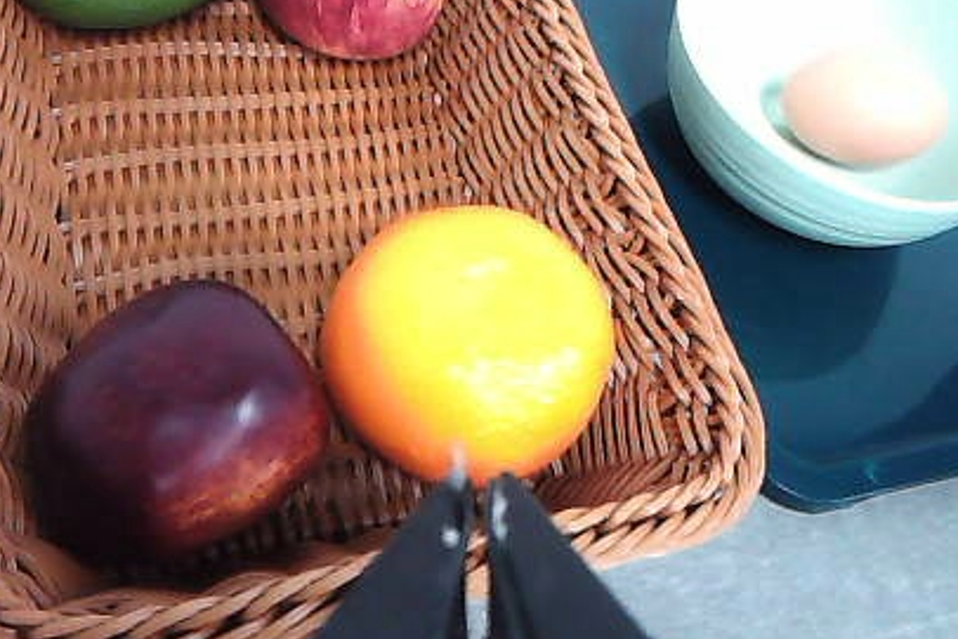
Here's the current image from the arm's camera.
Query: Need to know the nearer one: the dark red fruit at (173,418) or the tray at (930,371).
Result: dark red fruit
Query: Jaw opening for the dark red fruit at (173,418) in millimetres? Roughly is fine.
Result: 70
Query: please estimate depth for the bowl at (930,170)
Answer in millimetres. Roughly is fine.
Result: 404
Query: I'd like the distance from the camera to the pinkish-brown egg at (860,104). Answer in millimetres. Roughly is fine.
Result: 423
